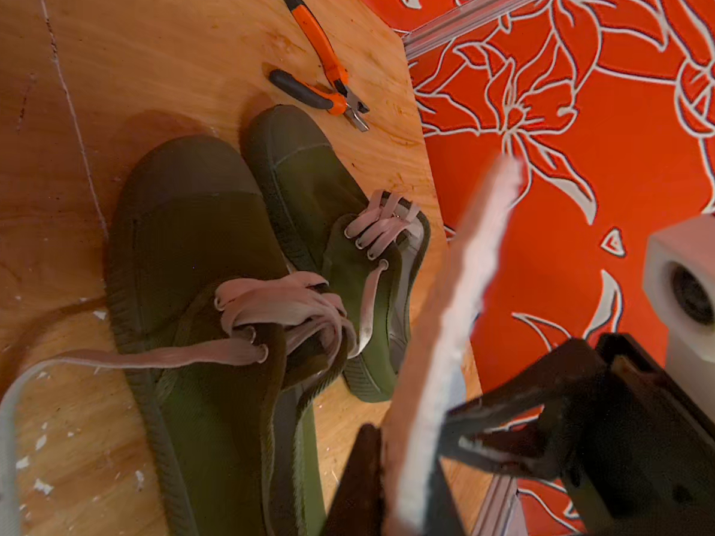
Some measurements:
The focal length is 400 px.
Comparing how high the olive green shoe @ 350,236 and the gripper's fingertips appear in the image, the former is higher.
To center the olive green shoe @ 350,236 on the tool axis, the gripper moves 0.032 metres to the left and 0.069 metres down.
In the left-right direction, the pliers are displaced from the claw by 0.054 metres to the left.
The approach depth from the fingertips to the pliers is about 0.394 metres.
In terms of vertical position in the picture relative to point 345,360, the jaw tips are further down.
